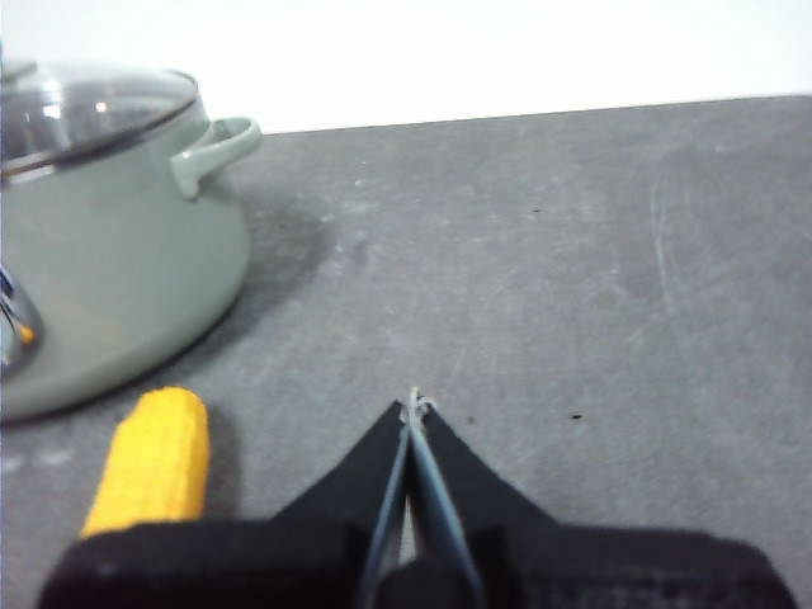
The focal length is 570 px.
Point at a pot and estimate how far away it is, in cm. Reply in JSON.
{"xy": [128, 248], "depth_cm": 29.4}
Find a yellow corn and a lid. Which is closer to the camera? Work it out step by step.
Yellow corn: at (154, 481), depth ≈ 23.6 cm
Lid: at (66, 111), depth ≈ 39.9 cm
Comparison: 23.6 < 39.9
Closer: yellow corn
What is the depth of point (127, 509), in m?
0.22
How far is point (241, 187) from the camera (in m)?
0.60
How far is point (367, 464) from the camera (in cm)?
9.6
